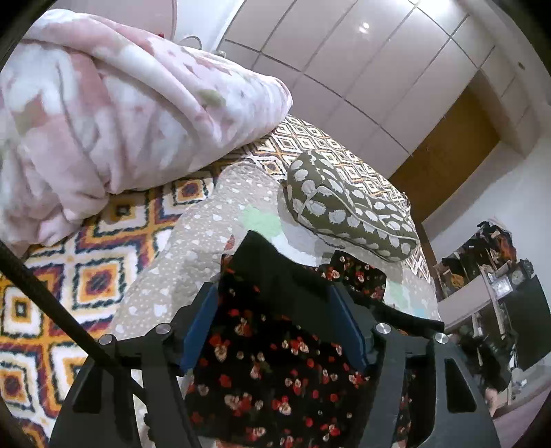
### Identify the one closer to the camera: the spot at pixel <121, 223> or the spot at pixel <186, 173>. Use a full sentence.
Checking the spot at pixel <121, 223> against the spot at pixel <186, 173>, the one with less depth is the spot at pixel <121, 223>.

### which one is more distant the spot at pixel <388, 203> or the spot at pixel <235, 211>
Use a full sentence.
Of the two, the spot at pixel <388, 203> and the spot at pixel <235, 211>, the farther is the spot at pixel <388, 203>.

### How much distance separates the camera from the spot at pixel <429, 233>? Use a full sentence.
Seen from the camera, the spot at pixel <429, 233> lies at a depth of 262.6 cm.

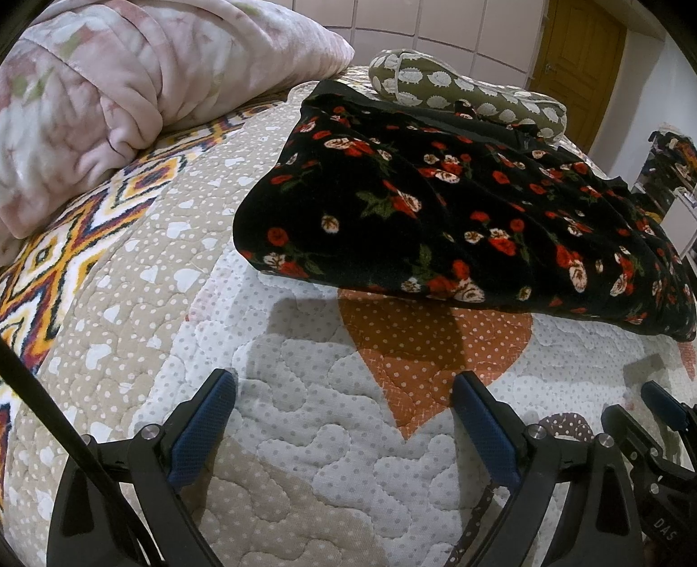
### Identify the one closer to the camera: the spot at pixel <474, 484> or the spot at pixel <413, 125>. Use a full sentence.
Checking the spot at pixel <474, 484> against the spot at pixel <413, 125>, the one with less depth is the spot at pixel <474, 484>.

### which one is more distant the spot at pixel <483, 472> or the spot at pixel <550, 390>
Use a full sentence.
Of the two, the spot at pixel <483, 472> and the spot at pixel <550, 390>, the farther is the spot at pixel <550, 390>.

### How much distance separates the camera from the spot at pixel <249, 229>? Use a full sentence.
Seen from the camera, the spot at pixel <249, 229> lies at a depth of 11.5 cm.

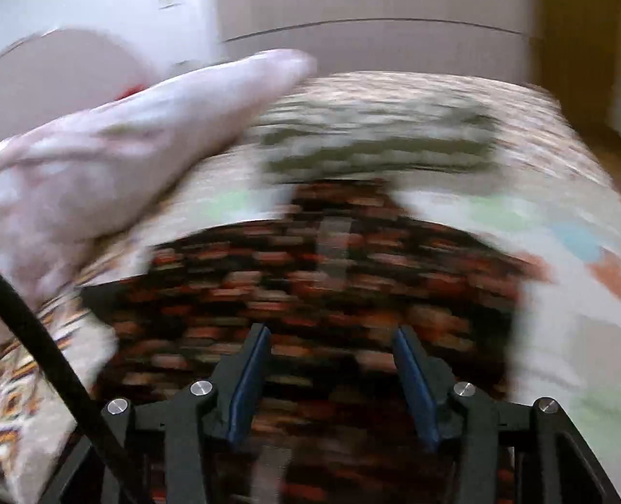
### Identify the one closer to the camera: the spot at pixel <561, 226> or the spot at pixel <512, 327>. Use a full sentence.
Checking the spot at pixel <561, 226> against the spot at pixel <512, 327>, the one with less depth is the spot at pixel <512, 327>.

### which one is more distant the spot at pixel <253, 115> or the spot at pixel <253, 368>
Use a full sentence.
Of the two, the spot at pixel <253, 115> and the spot at pixel <253, 368>, the farther is the spot at pixel <253, 115>.

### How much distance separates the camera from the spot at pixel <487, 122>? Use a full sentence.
Seen from the camera, the spot at pixel <487, 122> lies at a depth of 37.5 cm.

